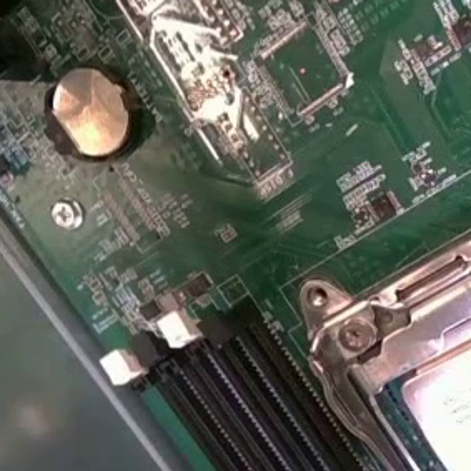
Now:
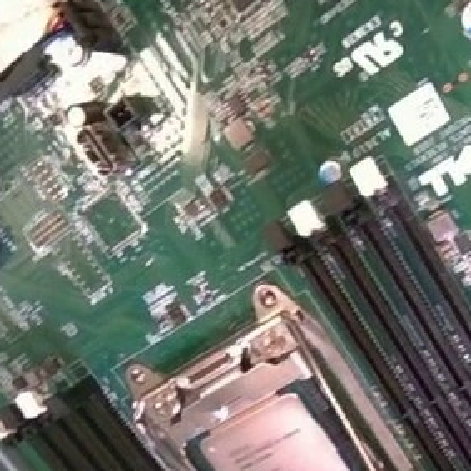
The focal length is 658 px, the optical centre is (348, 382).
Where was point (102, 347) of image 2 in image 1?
[269, 256]
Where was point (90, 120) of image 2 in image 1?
out of view
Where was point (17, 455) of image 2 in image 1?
[140, 407]
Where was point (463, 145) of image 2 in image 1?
out of view
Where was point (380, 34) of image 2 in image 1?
out of view
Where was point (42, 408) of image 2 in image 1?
[192, 336]
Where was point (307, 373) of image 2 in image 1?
out of view
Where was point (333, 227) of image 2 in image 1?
out of view
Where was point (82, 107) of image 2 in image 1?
out of view
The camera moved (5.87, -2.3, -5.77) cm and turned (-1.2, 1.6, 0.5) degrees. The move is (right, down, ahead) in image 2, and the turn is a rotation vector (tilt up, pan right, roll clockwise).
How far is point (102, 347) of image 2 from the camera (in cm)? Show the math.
Match in image 1: (269, 256)
Lens distortion: small
Without the rotation = (269, 256) rotated by (1.2, -1.6, -0.5) degrees = (249, 242)
Disparity in x = 249 − 102 = 147 px
Pixels from centre = 249 − 348 = -99 px
Depth = (focal length × move right − pixels from centre × move ahead) ÷ disparity = (658 × 5.87 − (-99) × (-5.77)) ÷ 147 = (3862.46 − 571.23) ÷ 147 = 3291.23 ÷ 147 = 22.4 cm
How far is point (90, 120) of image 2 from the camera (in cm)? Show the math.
Match in image 1: out of view, so can't triangulate
Depth ≈ 18.2 cm
